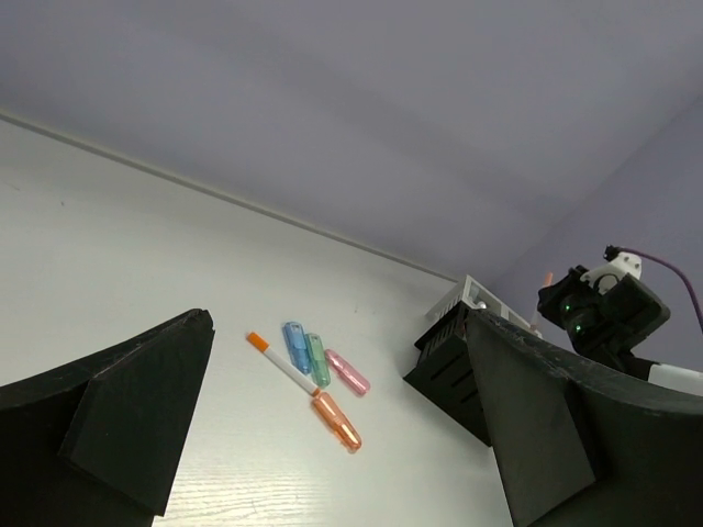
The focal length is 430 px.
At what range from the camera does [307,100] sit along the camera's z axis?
0.719 metres

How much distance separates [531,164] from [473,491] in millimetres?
657

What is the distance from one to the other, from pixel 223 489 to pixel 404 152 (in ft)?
2.110

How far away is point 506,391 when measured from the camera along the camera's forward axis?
113mm

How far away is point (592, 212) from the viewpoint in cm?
100.1

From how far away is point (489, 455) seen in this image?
27.50 inches

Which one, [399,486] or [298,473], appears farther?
[399,486]

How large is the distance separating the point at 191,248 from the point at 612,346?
1.893 ft

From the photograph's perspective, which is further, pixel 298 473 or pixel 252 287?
pixel 252 287

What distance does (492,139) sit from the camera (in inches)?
33.68

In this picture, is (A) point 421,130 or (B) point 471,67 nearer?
(B) point 471,67

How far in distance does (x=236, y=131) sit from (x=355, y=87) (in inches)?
8.43

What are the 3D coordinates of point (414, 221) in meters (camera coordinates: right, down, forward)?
(0.134, -0.108, 0.958)

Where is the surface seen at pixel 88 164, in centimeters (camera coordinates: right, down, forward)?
(-39.5, -15.7, 63.1)

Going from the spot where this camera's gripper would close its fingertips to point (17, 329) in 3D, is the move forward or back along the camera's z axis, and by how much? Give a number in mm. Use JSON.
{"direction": "forward", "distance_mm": 268}

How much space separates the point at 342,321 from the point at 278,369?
0.175m

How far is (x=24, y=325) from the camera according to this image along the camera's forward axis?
424mm

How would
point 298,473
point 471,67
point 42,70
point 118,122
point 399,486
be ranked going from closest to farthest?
point 298,473 → point 399,486 → point 42,70 → point 118,122 → point 471,67

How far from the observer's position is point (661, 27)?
76.9cm

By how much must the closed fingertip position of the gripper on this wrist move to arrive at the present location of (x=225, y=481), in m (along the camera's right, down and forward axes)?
(-0.125, 0.198, 0.283)

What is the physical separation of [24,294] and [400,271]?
68.0 cm

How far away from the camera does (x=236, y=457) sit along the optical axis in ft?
1.496

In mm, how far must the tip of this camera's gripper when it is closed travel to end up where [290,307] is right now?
528

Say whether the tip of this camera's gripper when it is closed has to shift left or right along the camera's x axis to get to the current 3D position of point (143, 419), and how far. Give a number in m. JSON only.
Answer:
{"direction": "left", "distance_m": 0.045}

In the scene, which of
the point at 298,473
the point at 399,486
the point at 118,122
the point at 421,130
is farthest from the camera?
the point at 421,130

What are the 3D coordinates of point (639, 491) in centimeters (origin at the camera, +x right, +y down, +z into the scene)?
(4.2, 3.3, 6.3)

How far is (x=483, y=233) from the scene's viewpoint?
103.4 centimetres
